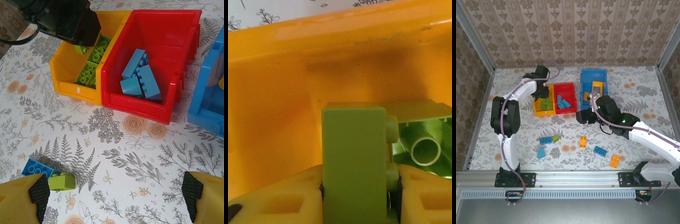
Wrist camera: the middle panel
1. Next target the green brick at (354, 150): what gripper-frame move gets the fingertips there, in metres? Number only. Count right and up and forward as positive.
[-0.003, 0.025, -0.014]
